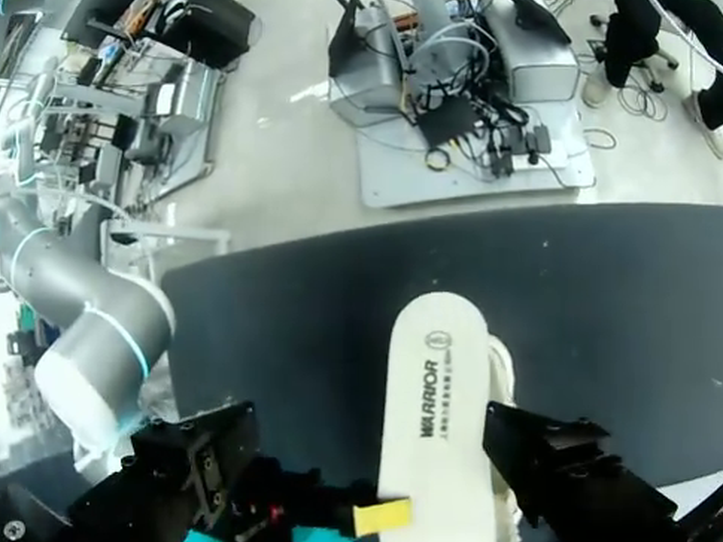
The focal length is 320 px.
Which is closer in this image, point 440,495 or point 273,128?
point 440,495

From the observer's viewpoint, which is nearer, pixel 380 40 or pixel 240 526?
pixel 240 526

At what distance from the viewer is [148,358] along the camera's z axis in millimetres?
250

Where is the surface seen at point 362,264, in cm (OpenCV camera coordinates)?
(0.2, -0.8, 36.9)

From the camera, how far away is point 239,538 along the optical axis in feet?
0.409

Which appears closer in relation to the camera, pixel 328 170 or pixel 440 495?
pixel 440 495

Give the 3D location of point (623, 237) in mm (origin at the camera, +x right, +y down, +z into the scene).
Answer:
(270, -43, 242)

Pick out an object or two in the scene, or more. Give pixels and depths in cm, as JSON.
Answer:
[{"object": "insole", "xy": [437, 440], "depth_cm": 17.7}]

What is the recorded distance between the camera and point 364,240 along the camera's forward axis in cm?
36.9

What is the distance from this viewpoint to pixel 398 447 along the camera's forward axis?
0.183 metres

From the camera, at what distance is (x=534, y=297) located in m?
0.285

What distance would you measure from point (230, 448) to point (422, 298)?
0.518ft

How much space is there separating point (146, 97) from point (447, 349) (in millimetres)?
1959

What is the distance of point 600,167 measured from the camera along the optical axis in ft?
2.661

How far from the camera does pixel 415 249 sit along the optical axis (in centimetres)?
34.2

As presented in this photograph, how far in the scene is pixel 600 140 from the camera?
2.642 ft

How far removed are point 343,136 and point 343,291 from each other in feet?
3.388

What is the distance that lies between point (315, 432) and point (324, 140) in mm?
1173
